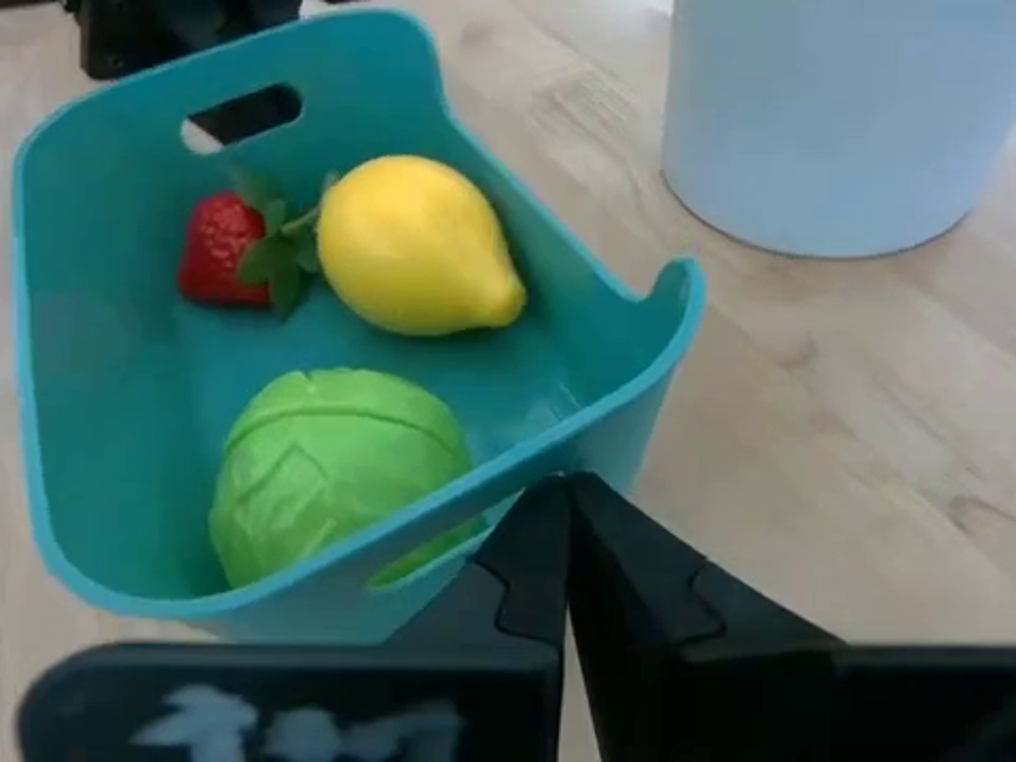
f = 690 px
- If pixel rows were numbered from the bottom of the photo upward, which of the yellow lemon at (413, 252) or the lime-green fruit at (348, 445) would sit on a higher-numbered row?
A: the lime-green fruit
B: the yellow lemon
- B
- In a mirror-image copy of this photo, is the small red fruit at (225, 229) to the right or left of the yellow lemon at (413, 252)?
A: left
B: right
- B
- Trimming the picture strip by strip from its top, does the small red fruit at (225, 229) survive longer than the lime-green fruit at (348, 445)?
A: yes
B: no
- B
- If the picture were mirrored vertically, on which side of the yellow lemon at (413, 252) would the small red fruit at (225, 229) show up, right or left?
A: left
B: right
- A
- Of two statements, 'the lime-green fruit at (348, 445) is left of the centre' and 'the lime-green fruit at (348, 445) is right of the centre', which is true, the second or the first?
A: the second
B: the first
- B
